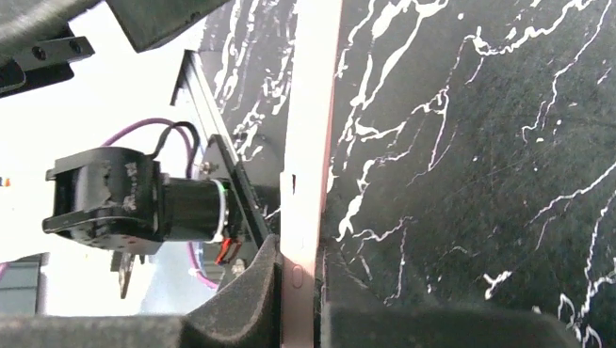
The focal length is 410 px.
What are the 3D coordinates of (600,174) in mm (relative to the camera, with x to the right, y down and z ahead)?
(101, 0, 136)

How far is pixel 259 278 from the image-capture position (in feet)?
0.32

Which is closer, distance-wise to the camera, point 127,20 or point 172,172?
point 127,20

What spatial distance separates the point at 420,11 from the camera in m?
0.22

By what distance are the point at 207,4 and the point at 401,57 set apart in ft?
0.34

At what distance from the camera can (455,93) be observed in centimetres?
19.3

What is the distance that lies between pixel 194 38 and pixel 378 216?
461mm

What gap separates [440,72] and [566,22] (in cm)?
6.0

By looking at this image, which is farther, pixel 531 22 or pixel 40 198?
pixel 40 198

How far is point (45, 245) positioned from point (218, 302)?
32.8 cm

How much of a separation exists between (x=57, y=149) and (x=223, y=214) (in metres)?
0.39

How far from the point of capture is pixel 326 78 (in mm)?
119

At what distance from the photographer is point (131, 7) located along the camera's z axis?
0.639ft

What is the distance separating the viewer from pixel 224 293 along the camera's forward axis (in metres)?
0.09

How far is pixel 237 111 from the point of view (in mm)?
429

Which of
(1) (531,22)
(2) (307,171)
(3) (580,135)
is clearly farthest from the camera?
(1) (531,22)

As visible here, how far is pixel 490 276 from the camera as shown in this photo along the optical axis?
0.17 meters

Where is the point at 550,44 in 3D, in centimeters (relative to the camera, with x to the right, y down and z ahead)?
(9.4, -5.0, 15.7)

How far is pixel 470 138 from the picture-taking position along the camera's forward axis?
18.3 cm

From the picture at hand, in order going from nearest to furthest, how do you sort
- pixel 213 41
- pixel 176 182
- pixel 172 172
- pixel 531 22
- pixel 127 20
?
1. pixel 531 22
2. pixel 127 20
3. pixel 176 182
4. pixel 213 41
5. pixel 172 172

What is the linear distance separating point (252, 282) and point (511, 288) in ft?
0.38

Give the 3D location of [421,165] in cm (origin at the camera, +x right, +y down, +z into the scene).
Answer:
(5.8, -0.4, 20.6)

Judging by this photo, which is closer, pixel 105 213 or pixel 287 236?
pixel 287 236
